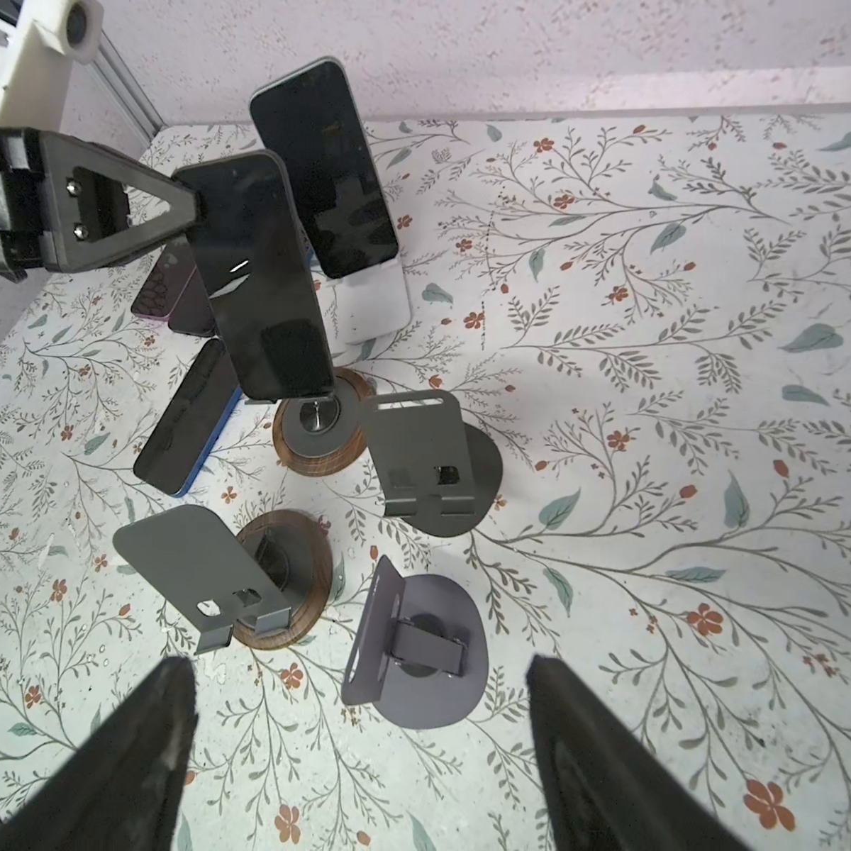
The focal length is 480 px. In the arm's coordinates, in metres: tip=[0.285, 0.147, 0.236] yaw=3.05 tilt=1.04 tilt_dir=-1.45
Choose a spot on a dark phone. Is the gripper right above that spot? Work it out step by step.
Dark phone: pixel (303, 110)
Going straight down, the gripper lands at: (494, 702)
Error right in the picture ≈ -0.061 m
Error up in the picture ≈ 0.332 m
Picture right, in the arm's axes = (cos(yaw), sin(yaw)) = (cos(3.05), sin(3.05)) = (-0.996, 0.091)
Picture up, in the arm's axes = (-sin(yaw), cos(yaw)) = (-0.091, -0.996)
Move = error right × picture right + error up × picture up = -0.061 × (-0.996, 0.091) + 0.332 × (-0.091, -0.996) = (0.031, -0.336) m
Goal = tip + move = (0.285, 0.147) + (0.031, -0.336) = (0.316, -0.189) m
Length of the move = √(0.031² + (-0.336)²) = 0.337 m
Lined up (within 0.02 m)? 0.337 ≥ 0.02, so no
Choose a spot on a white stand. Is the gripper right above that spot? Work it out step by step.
White stand: pixel (364, 303)
Going straight down, the gripper lands at: (494, 702)
Error right in the picture ≈ -0.071 m
Error up in the picture ≈ 0.299 m
Picture right, in the arm's axes = (cos(yaw), sin(yaw)) = (cos(3.05), sin(3.05)) = (-0.996, 0.091)
Picture up, in the arm's axes = (-sin(yaw), cos(yaw)) = (-0.091, -0.996)
Move = error right × picture right + error up × picture up = -0.071 × (-0.996, 0.091) + 0.299 × (-0.091, -0.996) = (0.044, -0.304) m
Goal = tip + move = (0.285, 0.147) + (0.044, -0.304) = (0.329, -0.157) m
Length of the move = √(0.044² + (-0.304)²) = 0.307 m
Lined up (within 0.02 m)? 0.307 ≥ 0.02, so no
